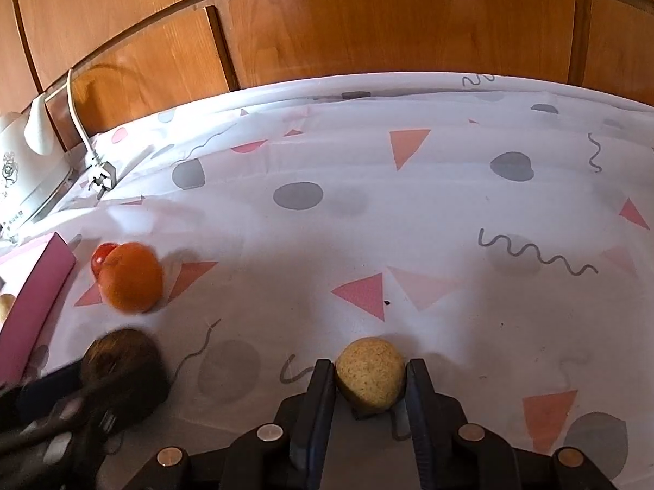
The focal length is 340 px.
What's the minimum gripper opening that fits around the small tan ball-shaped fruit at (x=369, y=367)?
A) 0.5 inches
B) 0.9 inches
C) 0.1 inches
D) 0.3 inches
B
